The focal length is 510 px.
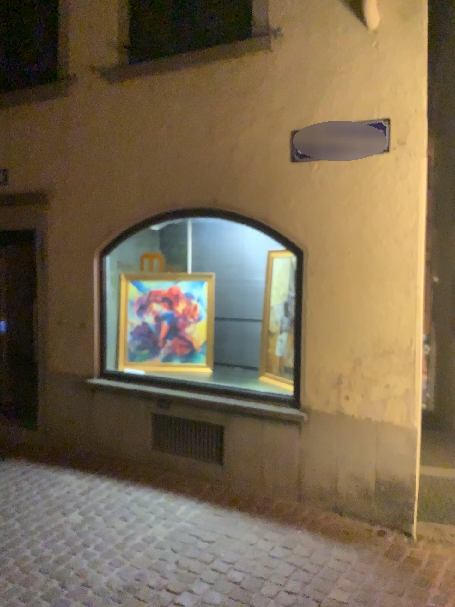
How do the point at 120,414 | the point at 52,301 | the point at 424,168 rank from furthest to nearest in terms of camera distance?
1. the point at 52,301
2. the point at 120,414
3. the point at 424,168

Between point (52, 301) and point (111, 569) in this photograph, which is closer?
point (111, 569)

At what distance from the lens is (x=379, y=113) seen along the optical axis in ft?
10.7

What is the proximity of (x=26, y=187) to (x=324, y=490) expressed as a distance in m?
3.77

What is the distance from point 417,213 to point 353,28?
129 cm

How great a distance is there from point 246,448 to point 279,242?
1549 mm

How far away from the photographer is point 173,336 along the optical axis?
188 inches

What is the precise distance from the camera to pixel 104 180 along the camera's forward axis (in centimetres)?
440

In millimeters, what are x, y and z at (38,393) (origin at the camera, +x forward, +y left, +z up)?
(4879, 1795, -920)

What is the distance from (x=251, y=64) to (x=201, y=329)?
2274 mm

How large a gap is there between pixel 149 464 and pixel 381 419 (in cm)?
194

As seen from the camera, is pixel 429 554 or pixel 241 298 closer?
pixel 429 554

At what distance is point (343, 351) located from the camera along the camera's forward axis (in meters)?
3.43

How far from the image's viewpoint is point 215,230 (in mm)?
4992

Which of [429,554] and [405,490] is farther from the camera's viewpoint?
[405,490]

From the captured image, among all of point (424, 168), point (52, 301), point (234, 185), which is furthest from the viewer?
point (52, 301)

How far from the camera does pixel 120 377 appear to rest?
4.50 m

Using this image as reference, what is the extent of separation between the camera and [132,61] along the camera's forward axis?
13.8 feet

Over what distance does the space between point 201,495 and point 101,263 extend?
2115 mm

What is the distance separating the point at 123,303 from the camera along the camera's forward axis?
4.80 meters

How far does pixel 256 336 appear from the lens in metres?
4.70

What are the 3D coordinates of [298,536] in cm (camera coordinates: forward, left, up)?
(317, -45, -148)

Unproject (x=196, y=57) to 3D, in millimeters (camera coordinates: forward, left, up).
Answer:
(3904, 227, 1826)
